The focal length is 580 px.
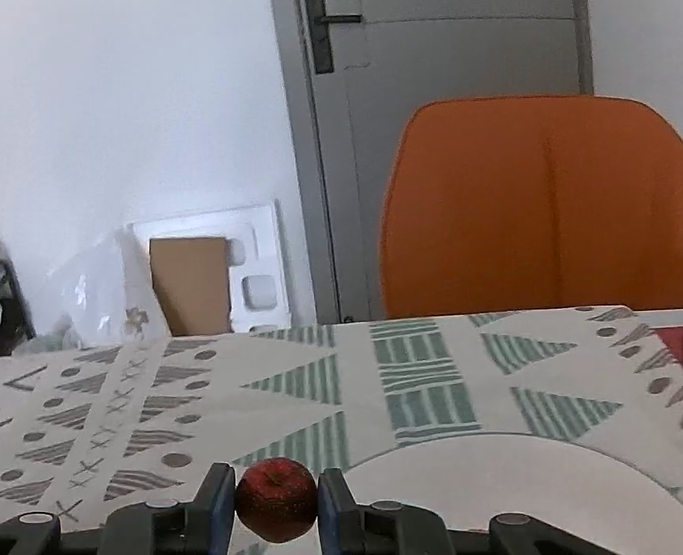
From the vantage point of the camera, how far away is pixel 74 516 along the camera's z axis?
0.954 ft

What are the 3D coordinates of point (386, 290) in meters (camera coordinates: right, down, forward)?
(0.050, 0.014, 0.650)

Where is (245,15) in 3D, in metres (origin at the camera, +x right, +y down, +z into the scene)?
(-0.244, -0.724, 1.475)

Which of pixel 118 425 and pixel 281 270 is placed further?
pixel 281 270

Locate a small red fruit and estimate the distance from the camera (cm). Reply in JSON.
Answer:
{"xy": [276, 500], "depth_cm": 11.7}

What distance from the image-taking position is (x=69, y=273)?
158.6 centimetres

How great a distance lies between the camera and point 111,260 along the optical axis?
1.557 meters

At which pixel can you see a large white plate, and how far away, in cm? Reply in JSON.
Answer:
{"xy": [615, 511], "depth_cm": 24.0}

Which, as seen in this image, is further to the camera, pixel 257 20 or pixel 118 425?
pixel 257 20

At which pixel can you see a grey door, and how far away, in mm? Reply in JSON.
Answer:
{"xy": [428, 20], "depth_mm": 1476}

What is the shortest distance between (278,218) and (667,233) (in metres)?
1.186

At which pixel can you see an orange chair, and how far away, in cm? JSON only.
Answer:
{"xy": [553, 207], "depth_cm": 71.6}

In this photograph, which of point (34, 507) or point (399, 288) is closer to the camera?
point (34, 507)

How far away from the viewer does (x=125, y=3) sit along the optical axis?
145.0cm

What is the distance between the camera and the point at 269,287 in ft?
5.671

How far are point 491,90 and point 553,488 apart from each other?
1.461 m

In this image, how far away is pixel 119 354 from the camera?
0.493 metres

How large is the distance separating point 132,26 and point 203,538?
168.1 cm

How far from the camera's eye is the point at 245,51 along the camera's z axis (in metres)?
1.512

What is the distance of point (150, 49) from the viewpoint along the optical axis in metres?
1.504

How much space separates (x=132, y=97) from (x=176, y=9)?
28.7 centimetres
